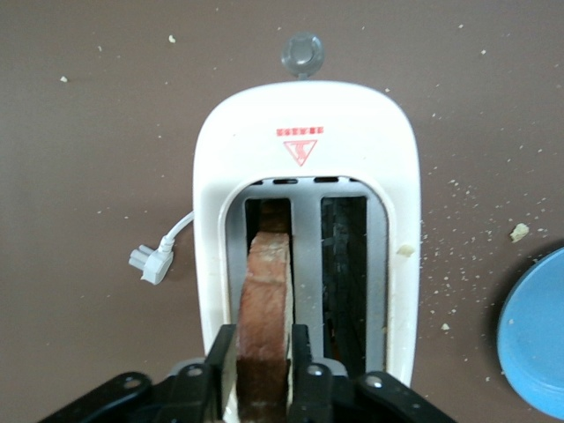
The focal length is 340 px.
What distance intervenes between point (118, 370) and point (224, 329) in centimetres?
30.9

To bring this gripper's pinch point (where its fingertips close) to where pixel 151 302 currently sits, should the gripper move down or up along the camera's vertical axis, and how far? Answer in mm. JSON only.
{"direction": "down", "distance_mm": 33}

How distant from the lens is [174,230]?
34.7 centimetres

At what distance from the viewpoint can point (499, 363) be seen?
1.201 feet

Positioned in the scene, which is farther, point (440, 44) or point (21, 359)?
point (21, 359)

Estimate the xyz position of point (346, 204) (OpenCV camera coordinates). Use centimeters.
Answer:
(3.5, -0.6, 19.5)

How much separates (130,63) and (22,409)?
413mm

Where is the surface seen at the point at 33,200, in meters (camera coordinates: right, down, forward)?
(-0.263, -0.016, 0.354)

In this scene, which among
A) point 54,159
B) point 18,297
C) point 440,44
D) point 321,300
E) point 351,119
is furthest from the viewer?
point 18,297

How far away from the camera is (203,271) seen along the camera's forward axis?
0.193 metres

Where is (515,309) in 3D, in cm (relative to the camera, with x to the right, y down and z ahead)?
(23.4, 9.6, 34.4)

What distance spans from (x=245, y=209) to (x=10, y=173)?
310 millimetres

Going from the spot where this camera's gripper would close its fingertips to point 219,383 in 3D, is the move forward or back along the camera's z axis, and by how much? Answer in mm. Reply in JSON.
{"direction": "back", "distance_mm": 38}

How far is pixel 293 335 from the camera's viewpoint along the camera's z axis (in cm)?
14.7

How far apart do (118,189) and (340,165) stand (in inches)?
10.33

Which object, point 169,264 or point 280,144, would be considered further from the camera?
point 169,264

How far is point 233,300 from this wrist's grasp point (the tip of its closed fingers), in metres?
0.038

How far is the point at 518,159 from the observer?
33.0 cm

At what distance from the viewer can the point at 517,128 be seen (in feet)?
1.068

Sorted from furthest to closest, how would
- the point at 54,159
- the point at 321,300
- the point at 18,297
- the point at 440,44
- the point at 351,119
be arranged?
1. the point at 18,297
2. the point at 54,159
3. the point at 440,44
4. the point at 321,300
5. the point at 351,119

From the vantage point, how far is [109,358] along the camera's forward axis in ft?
1.258

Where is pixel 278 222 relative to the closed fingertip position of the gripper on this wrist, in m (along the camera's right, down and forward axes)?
(0.007, -0.058, 0.031)

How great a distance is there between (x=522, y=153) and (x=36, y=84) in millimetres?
480

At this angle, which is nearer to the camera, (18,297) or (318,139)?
(318,139)

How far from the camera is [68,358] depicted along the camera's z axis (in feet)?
1.263

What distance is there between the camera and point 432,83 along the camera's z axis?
32.1 centimetres

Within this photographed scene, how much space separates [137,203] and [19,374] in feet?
0.831
